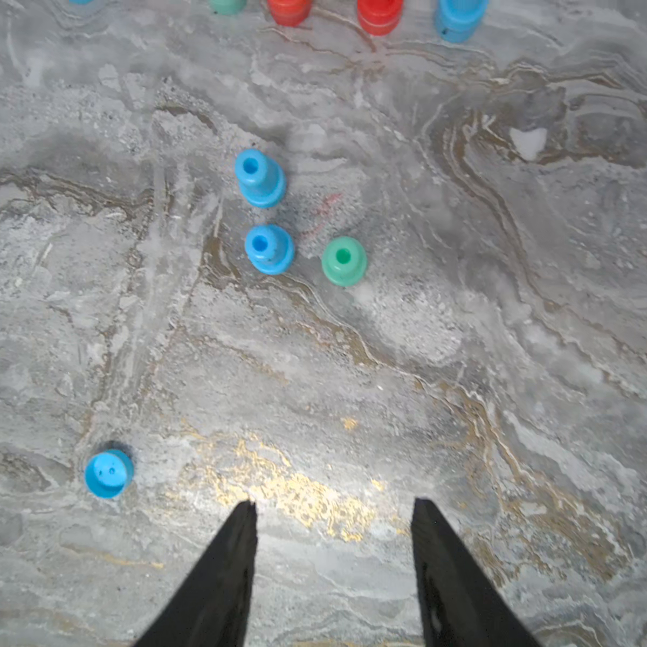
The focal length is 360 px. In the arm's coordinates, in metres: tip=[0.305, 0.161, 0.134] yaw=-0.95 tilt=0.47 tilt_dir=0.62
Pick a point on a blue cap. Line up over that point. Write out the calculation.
Blue cap: at (108, 473)
Spot straight below the gripper: (340, 406)
Offset right in the image ≈ -0.143 m
Offset up in the image ≈ -0.040 m
Image right, in the arm's axes = (cos(yaw), sin(yaw)) = (cos(-0.95), sin(-0.95)) = (0.582, -0.813)
Image up, in the arm's axes = (-sin(yaw), cos(yaw)) = (0.813, 0.582)
Move = offset right × image right + offset up × image up = -0.143 × (0.582, -0.813) + (-0.040) × (0.813, 0.582) = (-0.116, 0.093) m
Goal = tip + move = (0.305, 0.161) + (-0.116, 0.093) = (0.189, 0.254) m
Length of the move = √((-0.116)² + 0.093²) = 0.149 m
Lined up to begin with (within 0.02 m)? 0.149 ≥ 0.02, so no
